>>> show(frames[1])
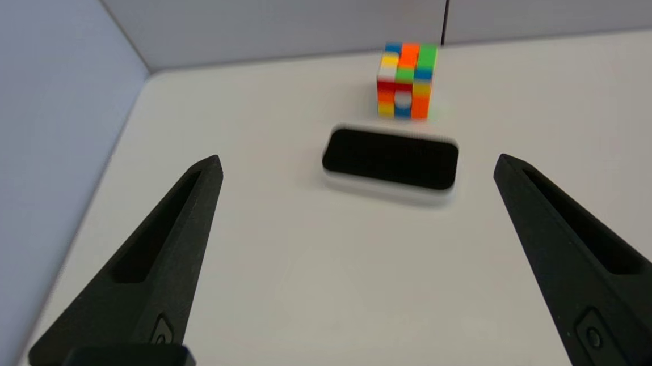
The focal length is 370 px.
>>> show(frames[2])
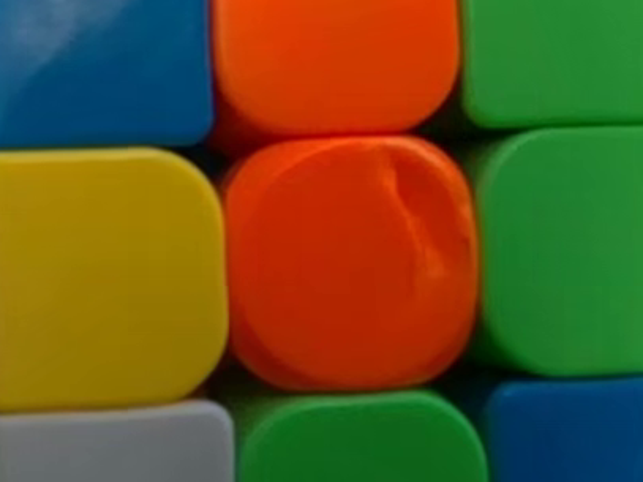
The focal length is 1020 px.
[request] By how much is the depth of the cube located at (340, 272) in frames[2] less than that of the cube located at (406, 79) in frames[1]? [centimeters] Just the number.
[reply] 29.2
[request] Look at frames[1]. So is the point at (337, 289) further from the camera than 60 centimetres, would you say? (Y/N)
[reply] N
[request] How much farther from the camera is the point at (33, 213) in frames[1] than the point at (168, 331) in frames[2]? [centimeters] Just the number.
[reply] 28.3
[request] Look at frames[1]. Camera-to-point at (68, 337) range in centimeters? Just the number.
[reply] 6.3
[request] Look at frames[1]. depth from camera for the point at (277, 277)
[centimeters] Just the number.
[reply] 33.5
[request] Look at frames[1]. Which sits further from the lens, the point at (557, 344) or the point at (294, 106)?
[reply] point at (294, 106)
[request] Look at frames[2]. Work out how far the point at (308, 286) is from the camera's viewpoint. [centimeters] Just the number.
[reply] 7.5
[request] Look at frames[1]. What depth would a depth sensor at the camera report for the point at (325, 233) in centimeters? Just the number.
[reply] 35.2
